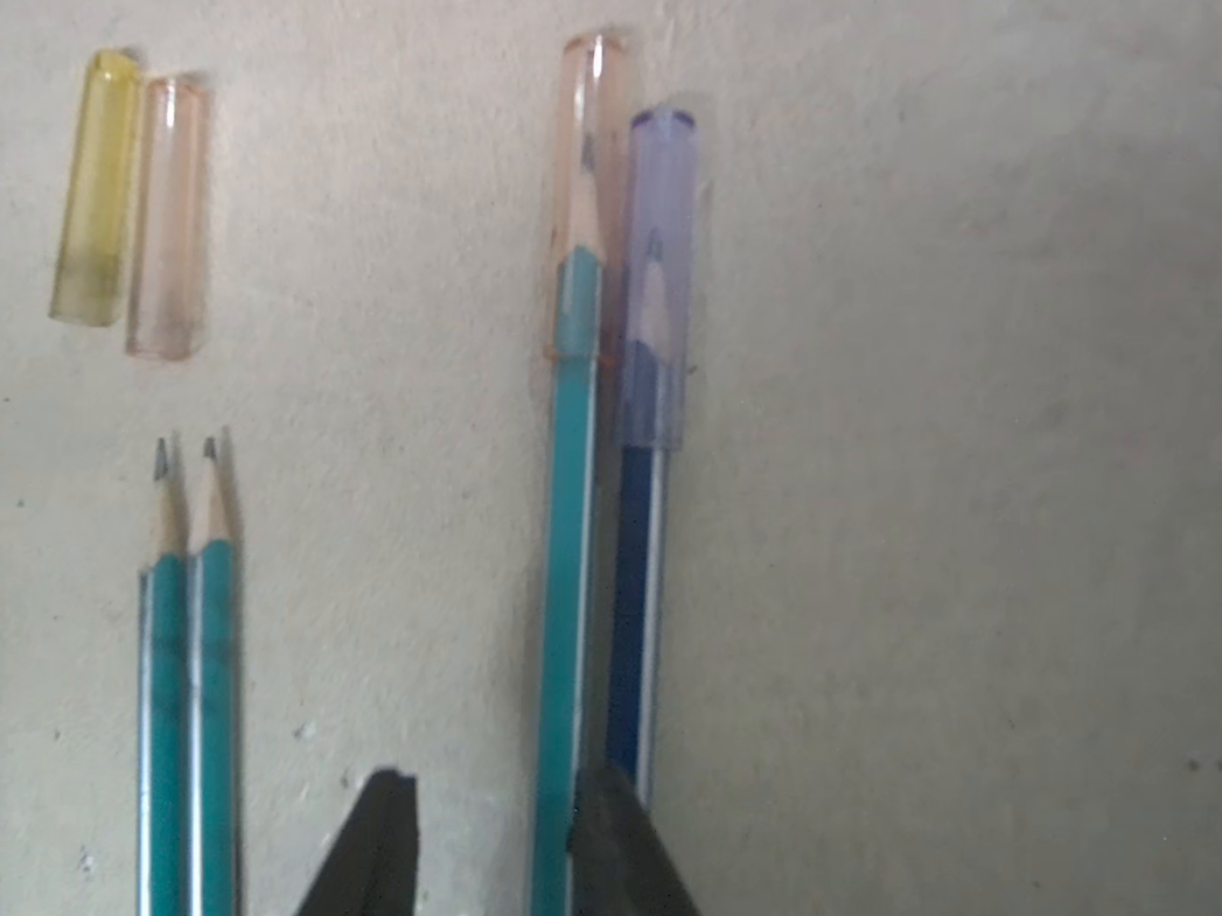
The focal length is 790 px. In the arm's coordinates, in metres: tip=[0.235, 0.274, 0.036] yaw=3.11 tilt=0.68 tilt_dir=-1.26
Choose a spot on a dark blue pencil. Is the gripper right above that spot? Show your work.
Dark blue pencil: at (639, 607)
Where the gripper would land: (539, 776)
Error right in the image ≈ 0.014 m
Error up in the image ≈ 0.023 m
Image right, in the arm's axes = (cos(yaw), sin(yaw)) = (cos(3.11), sin(3.11)) = (-1.000, 0.032)
Image up, in the arm's axes = (-sin(yaw), cos(yaw)) = (-0.032, -1.000)
Move = error right * image right + error up * image up = 0.014 * (-1.000, 0.032) + 0.023 * (-0.032, -1.000) = (-0.015, -0.023) m
Target = tip + move = (0.235, 0.274) + (-0.015, -0.023) = (0.220, 0.251) m
Distance to move = sqrt((-0.015)^2 + (-0.023)^2) = 0.027 m
Lined up (within 0.02 m)? 0.027 >= 0.02, so no
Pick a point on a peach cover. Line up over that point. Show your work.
Peach cover: at (593, 170)
Where the gripper would land: (539, 776)
Error right in the image ≈ 0.009 m
Error up in the image ≈ 0.087 m
Image right, in the arm's axes = (cos(yaw), sin(yaw)) = (cos(3.11), sin(3.11)) = (-1.000, 0.032)
Image up, in the arm's axes = (-sin(yaw), cos(yaw)) = (-0.032, -1.000)
Move = error right * image right + error up * image up = 0.009 * (-1.000, 0.032) + 0.087 * (-0.032, -1.000) = (-0.012, -0.087) m
Target = tip + move = (0.235, 0.274) + (-0.012, -0.087) = (0.223, 0.187) m
Distance to move = sqrt((-0.012)^2 + (-0.087)^2) = 0.088 m
Lined up before the move (within 0.02 m)? 0.088 >= 0.02, so no
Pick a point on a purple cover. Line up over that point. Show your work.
Purple cover: at (662, 270)
Where the gripper would land: (539, 776)
Error right in the image ≈ 0.020 m
Error up in the image ≈ 0.071 m
Image right, in the arm's axes = (cos(yaw), sin(yaw)) = (cos(3.11), sin(3.11)) = (-1.000, 0.032)
Image up, in the arm's axes = (-sin(yaw), cos(yaw)) = (-0.032, -1.000)
Move = error right * image right + error up * image up = 0.020 * (-1.000, 0.032) + 0.071 * (-0.032, -1.000) = (-0.022, -0.070) m
Target = tip + move = (0.235, 0.274) + (-0.022, -0.070) = (0.213, 0.204) m
Distance to move = sqrt((-0.022)^2 + (-0.070)^2) = 0.073 m
Lined up before the move (within 0.02 m)? 0.073 >= 0.02, so no
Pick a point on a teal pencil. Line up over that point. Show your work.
Teal pencil: at (570, 537)
Where the gripper would land: (539, 776)
Error right in the image ≈ 0.005 m
Error up in the image ≈ 0.033 m
Image right, in the arm's axes = (cos(yaw), sin(yaw)) = (cos(3.11), sin(3.11)) = (-1.000, 0.032)
Image up, in the arm's axes = (-sin(yaw), cos(yaw)) = (-0.032, -1.000)
Move = error right * image right + error up * image up = 0.005 * (-1.000, 0.032) + 0.033 * (-0.032, -1.000) = (-0.006, -0.033) m
Target = tip + move = (0.235, 0.274) + (-0.006, -0.033) = (0.229, 0.241) m
Distance to move = sqrt((-0.006)^2 + (-0.033)^2) = 0.034 m
Lined up before the move (within 0.02 m)? 0.034 >= 0.02, so no
